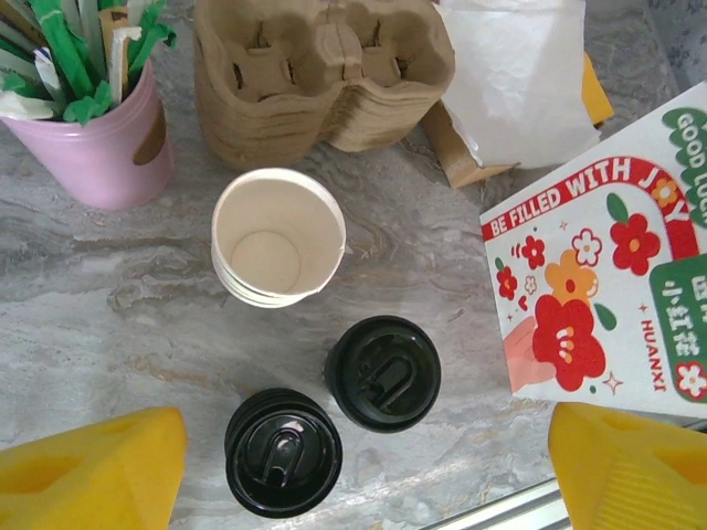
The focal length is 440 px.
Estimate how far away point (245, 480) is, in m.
0.33
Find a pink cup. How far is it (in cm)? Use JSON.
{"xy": [94, 155], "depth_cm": 30.3}
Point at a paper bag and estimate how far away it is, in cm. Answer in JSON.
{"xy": [619, 277], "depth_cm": 33.9}
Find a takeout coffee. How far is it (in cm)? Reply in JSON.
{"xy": [383, 374], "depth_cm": 32.1}
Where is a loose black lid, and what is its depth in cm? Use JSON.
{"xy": [284, 453], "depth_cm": 34.8}
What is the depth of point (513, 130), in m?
0.51
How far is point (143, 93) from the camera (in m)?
0.29
